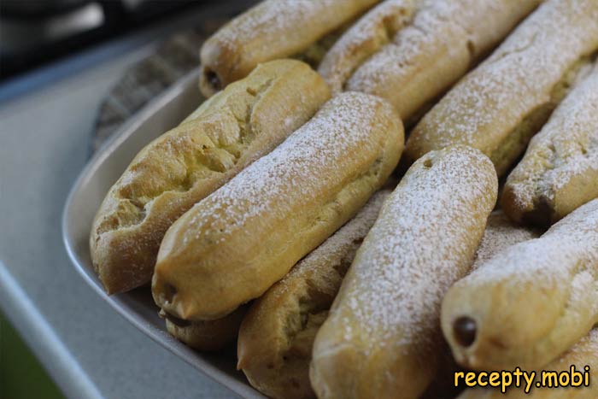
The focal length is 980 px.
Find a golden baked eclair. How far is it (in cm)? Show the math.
Location: (277, 208)
Opposite edges: (159, 306), (393, 111)
Size in pixels = √((393 - 159)² + (306 - 111)²) = 305 px
Physical size ≈ 11.0 cm
Distance from the camera = focal length × physical size / size in pixels = 980 × 11.0 / 305 = 35.3 cm
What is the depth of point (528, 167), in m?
0.392
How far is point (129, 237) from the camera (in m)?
0.365
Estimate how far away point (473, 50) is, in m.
0.455
